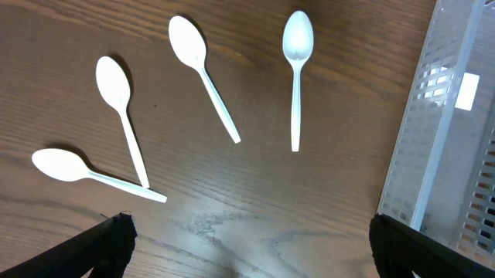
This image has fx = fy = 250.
- Is the white spoon at (57,162) within a radius of 67 cm around the gripper fingertips? Reply YES or NO.
- YES
